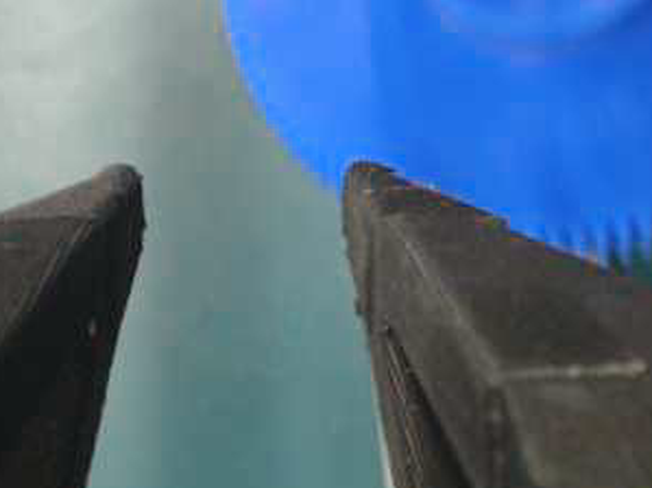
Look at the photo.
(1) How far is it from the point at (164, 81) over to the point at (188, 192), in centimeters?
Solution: The straight-line distance between the point at (164, 81) and the point at (188, 192) is 3.9 cm.
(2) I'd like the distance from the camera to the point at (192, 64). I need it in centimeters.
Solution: The point at (192, 64) appears at a camera distance of 41.6 cm.
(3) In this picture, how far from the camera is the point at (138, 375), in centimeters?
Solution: From where the picture was taken, the point at (138, 375) is about 37.0 cm away.
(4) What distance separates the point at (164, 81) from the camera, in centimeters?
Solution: The z-distance from the camera to the point at (164, 81) is 41.4 cm.
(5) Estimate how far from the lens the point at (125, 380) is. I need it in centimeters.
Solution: The estimated depth of the point at (125, 380) from the camera is 37.0 cm.
